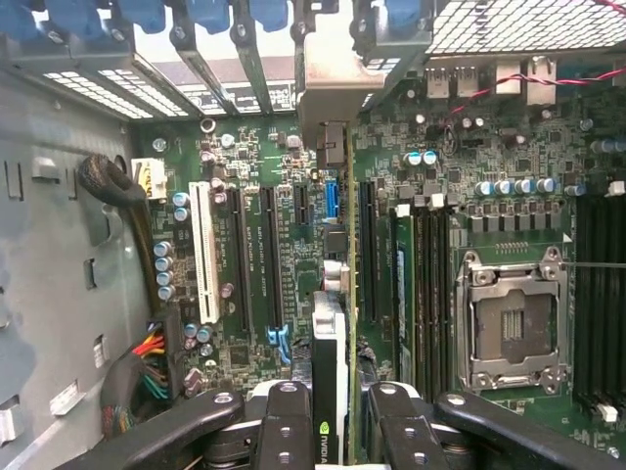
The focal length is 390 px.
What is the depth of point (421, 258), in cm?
24.7
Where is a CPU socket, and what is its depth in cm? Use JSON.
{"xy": [512, 305], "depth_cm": 25.3}
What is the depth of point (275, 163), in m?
0.240
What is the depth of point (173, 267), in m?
0.243
